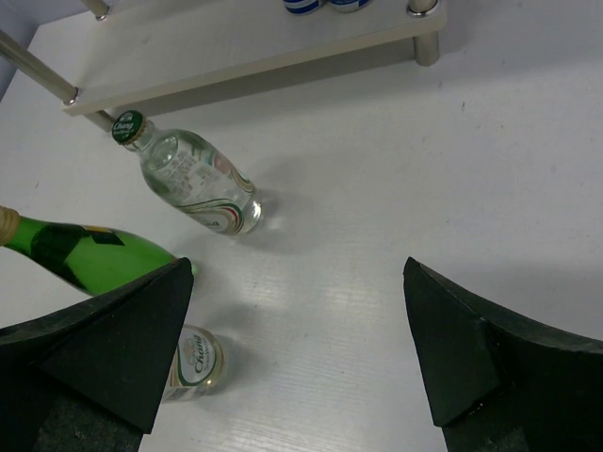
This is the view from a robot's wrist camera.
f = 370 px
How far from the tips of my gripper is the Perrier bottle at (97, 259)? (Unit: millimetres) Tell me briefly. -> That's about 224 millimeters.
